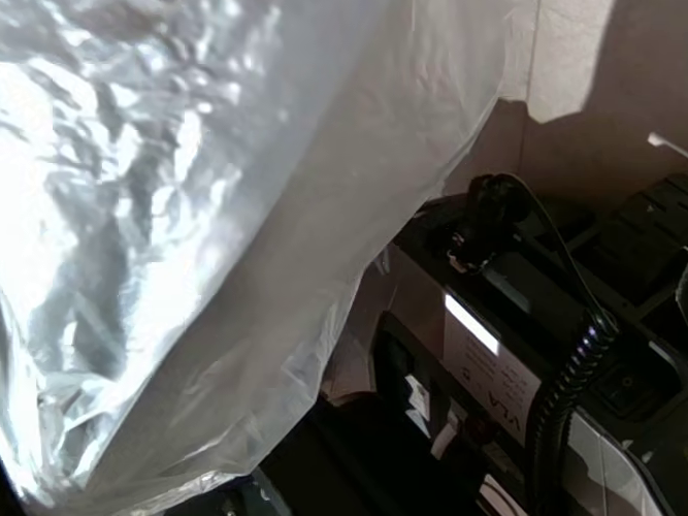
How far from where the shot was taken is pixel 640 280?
45.8cm

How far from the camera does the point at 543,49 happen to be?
624 millimetres

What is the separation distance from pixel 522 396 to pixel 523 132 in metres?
0.37

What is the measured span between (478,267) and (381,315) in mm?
140

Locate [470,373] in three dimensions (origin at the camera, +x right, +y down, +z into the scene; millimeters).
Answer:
(91, 82, 470)

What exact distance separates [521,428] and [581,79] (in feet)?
1.08

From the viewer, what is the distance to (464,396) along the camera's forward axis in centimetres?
51.3

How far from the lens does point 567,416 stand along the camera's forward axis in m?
0.38

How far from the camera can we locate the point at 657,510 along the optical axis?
0.36m

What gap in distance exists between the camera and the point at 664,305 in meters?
0.45

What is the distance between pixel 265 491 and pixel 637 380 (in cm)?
22.8

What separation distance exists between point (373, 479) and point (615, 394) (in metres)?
0.15

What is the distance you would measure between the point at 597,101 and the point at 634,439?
34.3cm

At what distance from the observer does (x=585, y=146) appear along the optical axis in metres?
0.63

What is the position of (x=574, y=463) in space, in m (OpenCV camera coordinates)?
(0.145, 0.129, 0.404)

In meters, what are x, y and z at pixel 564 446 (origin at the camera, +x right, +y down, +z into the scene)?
(0.136, 0.116, 0.398)

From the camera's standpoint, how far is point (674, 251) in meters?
0.46

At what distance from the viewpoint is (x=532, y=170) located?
0.72 meters
